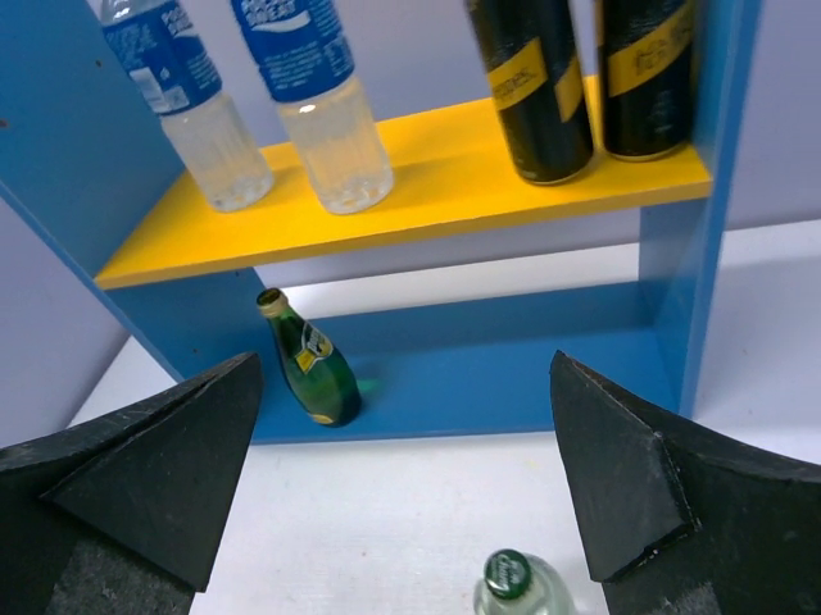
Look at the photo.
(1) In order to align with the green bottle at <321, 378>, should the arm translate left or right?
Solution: left
